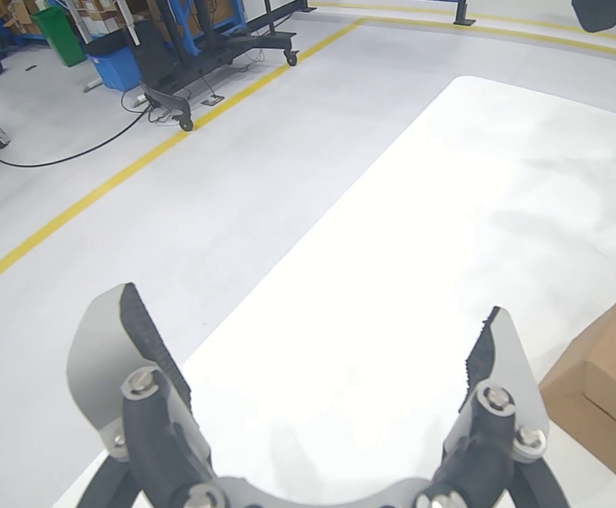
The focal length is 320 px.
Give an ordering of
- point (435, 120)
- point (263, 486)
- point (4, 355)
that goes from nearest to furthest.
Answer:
point (263, 486)
point (435, 120)
point (4, 355)

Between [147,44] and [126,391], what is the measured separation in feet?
7.80

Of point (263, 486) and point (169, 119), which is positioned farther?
point (169, 119)

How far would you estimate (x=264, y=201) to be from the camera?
4.756 ft

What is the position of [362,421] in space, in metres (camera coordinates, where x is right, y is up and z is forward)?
(0.043, -0.132, 0.239)

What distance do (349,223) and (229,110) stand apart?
1965 mm

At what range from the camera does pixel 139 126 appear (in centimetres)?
211.2

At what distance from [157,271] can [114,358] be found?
1.29 m

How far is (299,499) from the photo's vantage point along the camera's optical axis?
0.20 meters

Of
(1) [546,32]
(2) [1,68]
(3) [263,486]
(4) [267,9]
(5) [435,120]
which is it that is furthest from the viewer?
(2) [1,68]

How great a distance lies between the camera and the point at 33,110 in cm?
263.5

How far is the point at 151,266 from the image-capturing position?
1280 millimetres

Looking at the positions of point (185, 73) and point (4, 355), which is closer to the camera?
point (4, 355)

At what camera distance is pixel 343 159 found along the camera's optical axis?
5.194 ft

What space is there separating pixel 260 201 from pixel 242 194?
108mm

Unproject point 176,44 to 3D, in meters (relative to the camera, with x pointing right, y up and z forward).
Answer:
(-0.803, 1.272, 2.103)

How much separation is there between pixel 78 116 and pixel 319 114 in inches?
68.55

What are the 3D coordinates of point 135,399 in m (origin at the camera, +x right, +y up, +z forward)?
(-0.042, -0.035, 0.076)

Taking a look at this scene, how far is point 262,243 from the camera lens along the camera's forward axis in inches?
50.34

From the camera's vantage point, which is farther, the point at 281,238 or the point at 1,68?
the point at 1,68

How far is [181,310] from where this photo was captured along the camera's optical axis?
3.657 feet

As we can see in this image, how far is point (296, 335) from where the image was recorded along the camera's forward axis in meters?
0.30

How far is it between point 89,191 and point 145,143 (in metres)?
0.43
